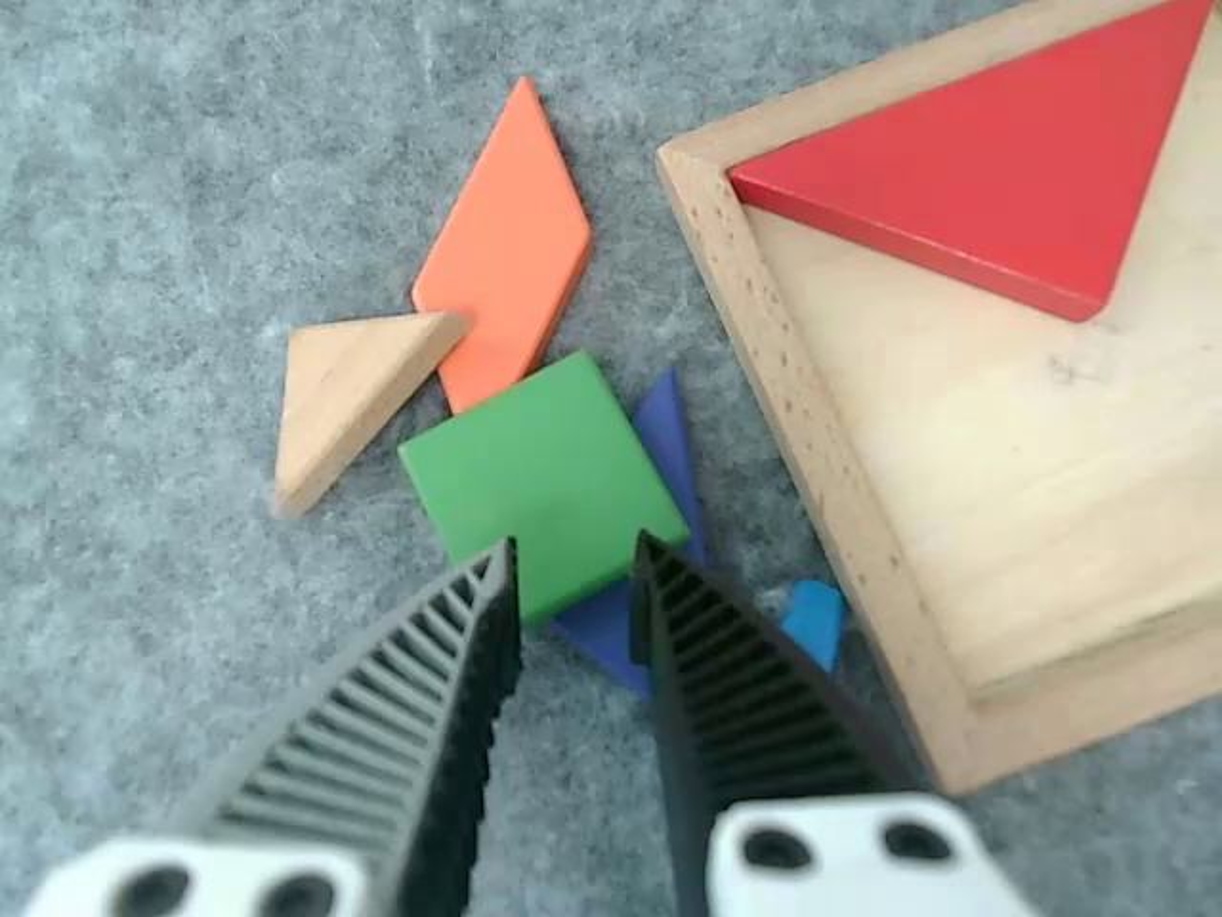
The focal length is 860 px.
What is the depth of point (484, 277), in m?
0.157
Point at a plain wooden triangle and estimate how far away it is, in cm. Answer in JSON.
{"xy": [344, 394], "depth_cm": 15.3}
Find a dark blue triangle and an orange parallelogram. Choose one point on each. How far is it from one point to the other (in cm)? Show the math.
Dark blue triangle: at (663, 449), depth ≈ 14.7 cm
Orange parallelogram: at (506, 245), depth ≈ 15.7 cm
Offset in the image plane ≈ 4.7 cm
Depth offset = 15.7 - 14.7 = 1.0 cm
Straight-line distance = √(offset in the image plane² + depth offset²) = √(4.7² + 1.0²) = 4.8 cm
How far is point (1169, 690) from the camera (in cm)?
13.3
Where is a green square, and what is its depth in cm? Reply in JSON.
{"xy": [539, 478], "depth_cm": 13.7}
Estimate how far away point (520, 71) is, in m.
0.173
